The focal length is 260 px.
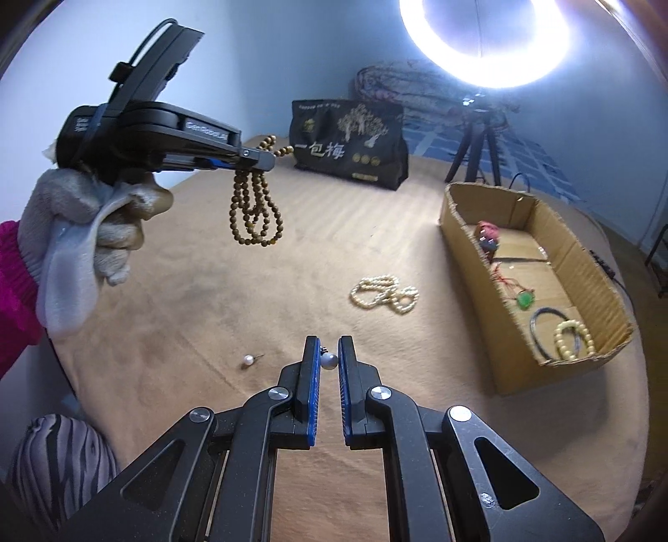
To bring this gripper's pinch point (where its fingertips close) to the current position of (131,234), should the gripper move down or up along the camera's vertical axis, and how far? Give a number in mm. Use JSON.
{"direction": "up", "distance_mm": 64}

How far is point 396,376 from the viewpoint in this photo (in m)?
0.19

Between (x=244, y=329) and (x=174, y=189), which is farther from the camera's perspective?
(x=174, y=189)

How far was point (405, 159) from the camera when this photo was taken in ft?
1.33

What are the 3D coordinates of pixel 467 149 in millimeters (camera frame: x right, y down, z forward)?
(245, -227, 365)

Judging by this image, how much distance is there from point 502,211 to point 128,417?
20.50 inches

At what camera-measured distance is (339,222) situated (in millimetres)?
346

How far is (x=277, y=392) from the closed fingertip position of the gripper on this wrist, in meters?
0.06

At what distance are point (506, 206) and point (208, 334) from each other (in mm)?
415

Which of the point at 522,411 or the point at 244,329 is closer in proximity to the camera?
the point at 522,411

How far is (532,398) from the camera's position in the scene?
15.2 cm

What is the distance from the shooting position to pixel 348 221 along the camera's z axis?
0.35 meters

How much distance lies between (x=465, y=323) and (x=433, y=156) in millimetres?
529

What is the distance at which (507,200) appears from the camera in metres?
0.29

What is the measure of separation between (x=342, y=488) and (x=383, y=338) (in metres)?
0.13

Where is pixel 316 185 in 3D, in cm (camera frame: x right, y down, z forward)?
(-2.2, -16.4, 43.6)

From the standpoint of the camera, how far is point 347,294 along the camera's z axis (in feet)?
0.83

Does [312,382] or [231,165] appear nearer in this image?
[312,382]

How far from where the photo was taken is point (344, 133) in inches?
16.01

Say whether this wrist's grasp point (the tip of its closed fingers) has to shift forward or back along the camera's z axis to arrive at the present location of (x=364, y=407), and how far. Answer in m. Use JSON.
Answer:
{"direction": "back", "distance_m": 0.056}

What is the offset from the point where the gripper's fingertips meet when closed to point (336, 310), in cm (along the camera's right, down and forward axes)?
(0.6, -0.6, 11.1)

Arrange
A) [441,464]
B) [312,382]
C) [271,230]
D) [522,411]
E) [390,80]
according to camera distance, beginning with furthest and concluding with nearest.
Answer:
[390,80] > [271,230] > [522,411] > [312,382] > [441,464]

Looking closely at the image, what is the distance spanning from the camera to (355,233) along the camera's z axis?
1.064 feet

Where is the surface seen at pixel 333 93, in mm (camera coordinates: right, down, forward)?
(19, -797, 907)

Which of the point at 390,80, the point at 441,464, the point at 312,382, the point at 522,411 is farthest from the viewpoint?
the point at 390,80

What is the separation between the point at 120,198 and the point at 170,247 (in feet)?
0.83

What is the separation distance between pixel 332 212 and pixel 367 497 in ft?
1.12
